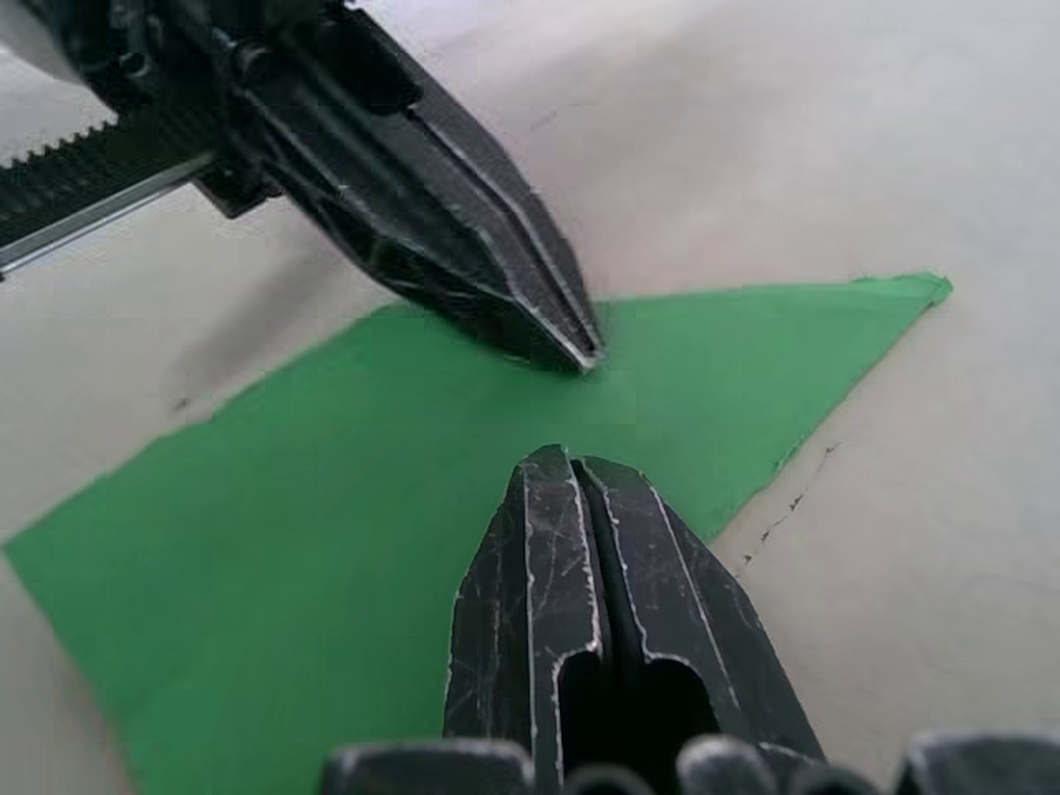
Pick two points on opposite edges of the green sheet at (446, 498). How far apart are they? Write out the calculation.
Real span ≈ 13.5 cm
Edges: (99, 703), (811, 283)
Span in the image = √((811 − 99)² + (703 − 283)²) = 827 px
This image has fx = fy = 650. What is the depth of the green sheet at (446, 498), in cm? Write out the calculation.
Depth = focal length × real span / span in the image = 650 × 13.5 / 827 = 10.6 cm
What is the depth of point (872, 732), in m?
0.08
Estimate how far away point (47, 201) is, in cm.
10.5
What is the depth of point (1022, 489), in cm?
9.4
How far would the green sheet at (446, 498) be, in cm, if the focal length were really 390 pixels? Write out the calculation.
Depth = focal length × real span / span in the image = 390 × 13.5 / 827 = 6.4 cm
